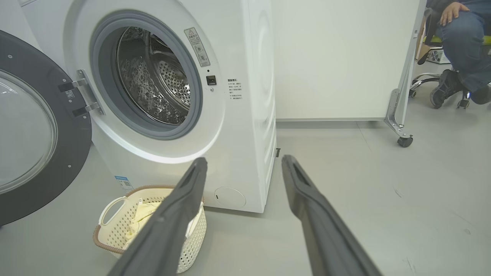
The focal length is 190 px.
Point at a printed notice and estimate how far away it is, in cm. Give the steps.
Location: (234, 84)
Endpoints: (234, 78), (235, 99)
Size in pixels = √((235 - 234)² + (99 - 78)²) = 21 px
Actual size ≈ 4.6 cm
Depth = focal length × actual size / size in pixels = 190 × 4.6 / 21 = 41.6 cm
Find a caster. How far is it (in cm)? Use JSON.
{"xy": [404, 142], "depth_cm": 85.5}
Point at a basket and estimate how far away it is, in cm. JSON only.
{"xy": [109, 238], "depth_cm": 53.2}
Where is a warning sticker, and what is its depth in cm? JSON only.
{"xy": [191, 35], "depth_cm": 39.8}
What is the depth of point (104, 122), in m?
0.597
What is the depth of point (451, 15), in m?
0.910
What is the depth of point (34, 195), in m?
0.460
